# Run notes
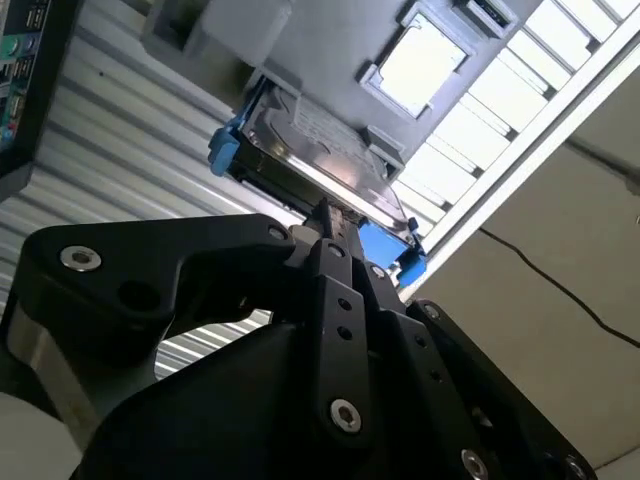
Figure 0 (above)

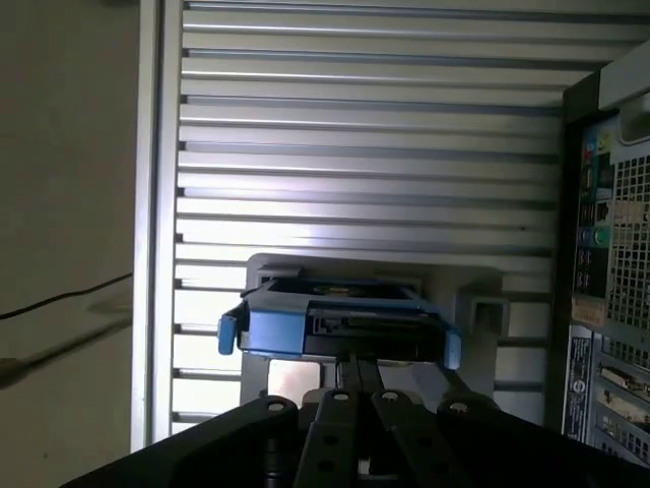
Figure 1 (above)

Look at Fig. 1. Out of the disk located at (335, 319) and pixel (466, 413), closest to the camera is pixel (466, 413).
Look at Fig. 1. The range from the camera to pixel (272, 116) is 34 centimetres.
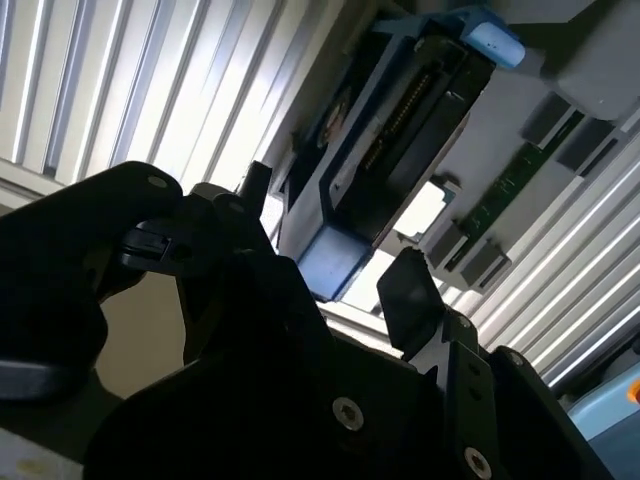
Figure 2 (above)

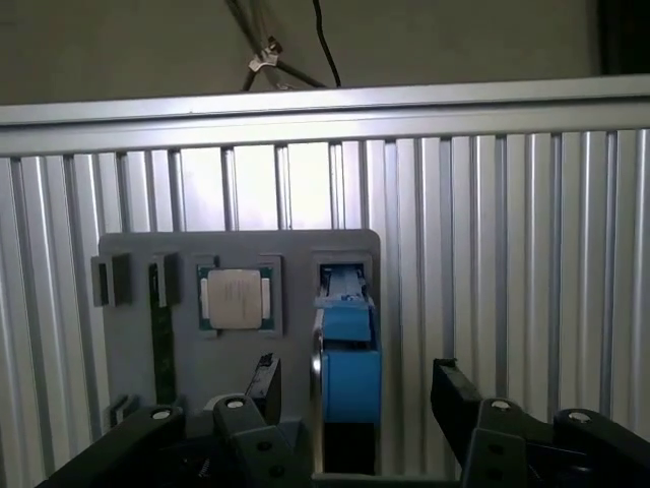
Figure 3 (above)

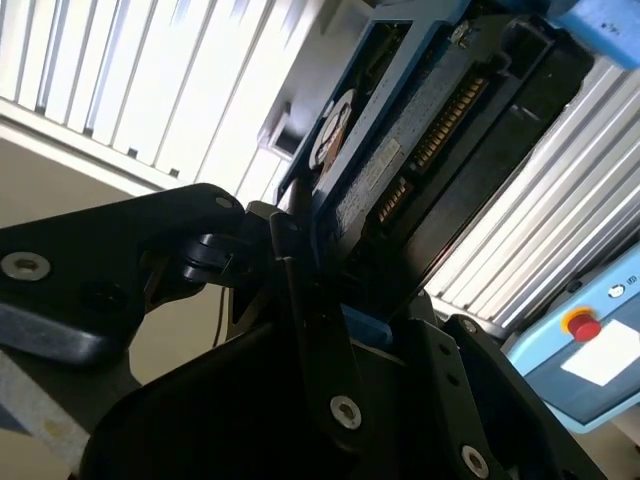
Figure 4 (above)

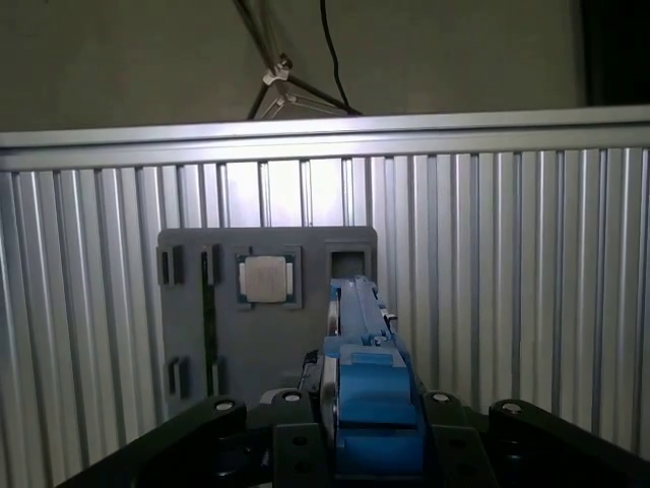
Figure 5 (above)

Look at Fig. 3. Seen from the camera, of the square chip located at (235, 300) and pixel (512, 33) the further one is pixel (512, 33).
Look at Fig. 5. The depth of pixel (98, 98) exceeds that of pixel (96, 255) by 81 centimetres.
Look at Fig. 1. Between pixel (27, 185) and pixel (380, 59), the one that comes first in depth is pixel (380, 59).
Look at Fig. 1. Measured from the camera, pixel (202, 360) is 35 centimetres away.
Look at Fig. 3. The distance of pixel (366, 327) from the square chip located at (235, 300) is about 16 centimetres.
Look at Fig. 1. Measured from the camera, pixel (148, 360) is 35 centimetres away.
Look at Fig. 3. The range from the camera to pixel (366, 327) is 14 centimetres.
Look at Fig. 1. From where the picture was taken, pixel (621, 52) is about 33 centimetres away.
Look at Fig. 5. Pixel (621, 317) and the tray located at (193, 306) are 41 centimetres apart.
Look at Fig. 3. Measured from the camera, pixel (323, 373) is 14 centimetres away.
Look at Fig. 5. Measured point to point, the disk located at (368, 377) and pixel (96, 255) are 36 centimetres apart.
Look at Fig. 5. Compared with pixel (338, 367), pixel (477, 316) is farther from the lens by 26 centimetres.
